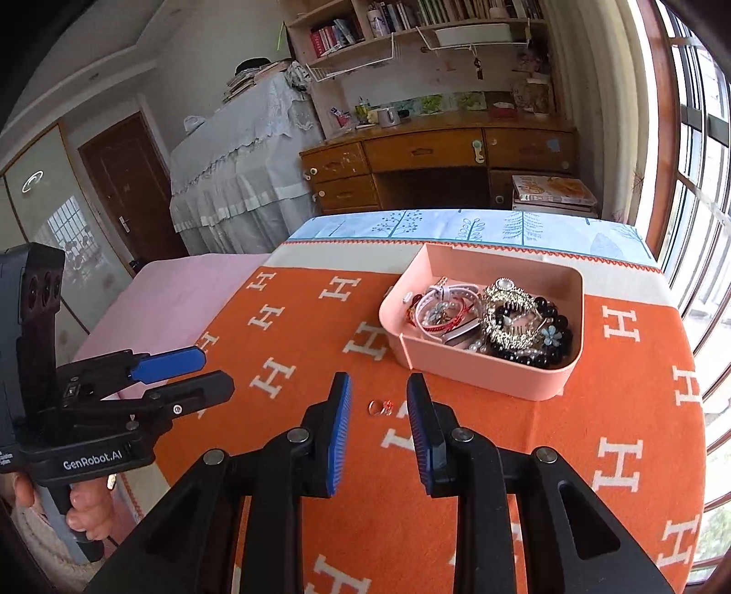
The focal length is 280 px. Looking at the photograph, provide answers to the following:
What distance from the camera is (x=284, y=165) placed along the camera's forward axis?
1213mm

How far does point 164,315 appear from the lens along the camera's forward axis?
0.793m

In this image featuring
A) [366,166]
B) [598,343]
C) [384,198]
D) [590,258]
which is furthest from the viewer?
[384,198]

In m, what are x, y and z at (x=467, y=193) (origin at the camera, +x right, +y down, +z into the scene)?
(0.394, -0.531, 1.105)

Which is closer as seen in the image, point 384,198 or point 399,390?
point 399,390

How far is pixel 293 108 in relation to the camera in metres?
1.111

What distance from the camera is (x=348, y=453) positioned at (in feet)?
0.693

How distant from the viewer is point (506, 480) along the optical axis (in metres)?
0.065

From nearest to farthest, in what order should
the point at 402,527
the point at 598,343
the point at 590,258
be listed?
the point at 402,527 → the point at 598,343 → the point at 590,258

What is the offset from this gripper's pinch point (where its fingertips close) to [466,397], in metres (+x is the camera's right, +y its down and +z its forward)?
(0.073, 0.033, 0.089)

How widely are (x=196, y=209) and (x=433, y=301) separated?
79.70 inches

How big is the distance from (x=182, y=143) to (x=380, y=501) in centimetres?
252.7

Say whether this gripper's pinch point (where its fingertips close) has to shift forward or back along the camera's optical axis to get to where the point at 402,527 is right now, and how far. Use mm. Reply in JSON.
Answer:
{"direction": "forward", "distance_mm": 27}

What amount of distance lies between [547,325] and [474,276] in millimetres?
103

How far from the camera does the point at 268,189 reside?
49.31 inches

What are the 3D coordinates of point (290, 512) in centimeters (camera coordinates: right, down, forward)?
(-1.9, 4.4, 4.9)

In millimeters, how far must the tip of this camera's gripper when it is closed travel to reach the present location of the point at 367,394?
125

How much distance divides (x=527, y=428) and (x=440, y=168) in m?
1.044

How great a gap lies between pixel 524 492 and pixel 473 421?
0.482 feet

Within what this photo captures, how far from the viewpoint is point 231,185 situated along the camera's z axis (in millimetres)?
1329

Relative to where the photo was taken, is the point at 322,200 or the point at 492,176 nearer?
the point at 492,176

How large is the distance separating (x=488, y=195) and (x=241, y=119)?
1382 mm

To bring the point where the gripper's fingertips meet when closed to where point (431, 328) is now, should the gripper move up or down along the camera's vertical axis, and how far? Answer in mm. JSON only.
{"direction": "up", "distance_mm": 23}

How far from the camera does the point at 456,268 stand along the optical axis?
30.8 cm

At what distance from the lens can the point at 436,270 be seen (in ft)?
1.070

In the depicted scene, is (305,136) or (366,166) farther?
(305,136)

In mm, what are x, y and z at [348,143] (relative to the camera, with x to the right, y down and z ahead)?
(-121, -726, 1025)
